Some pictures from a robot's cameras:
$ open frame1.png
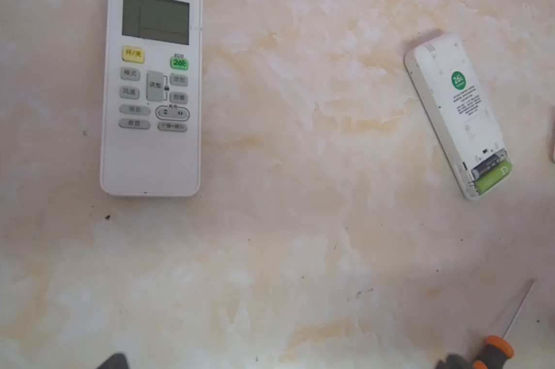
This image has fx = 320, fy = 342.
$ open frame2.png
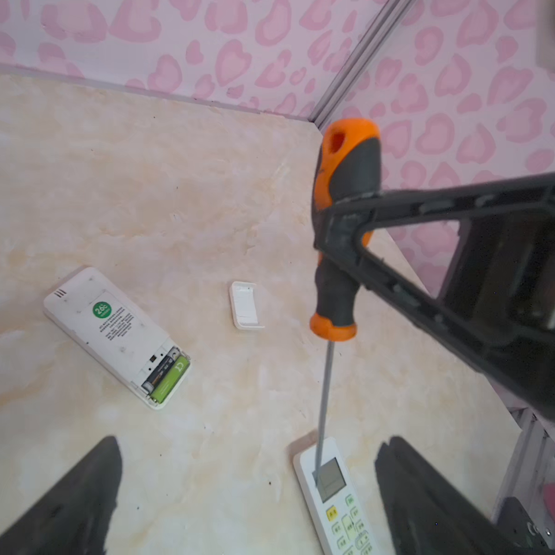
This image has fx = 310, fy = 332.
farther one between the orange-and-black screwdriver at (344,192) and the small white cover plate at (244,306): The small white cover plate
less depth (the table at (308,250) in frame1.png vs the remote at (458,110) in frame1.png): The table
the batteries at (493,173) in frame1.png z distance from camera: 27 cm
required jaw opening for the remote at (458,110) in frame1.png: 5 cm
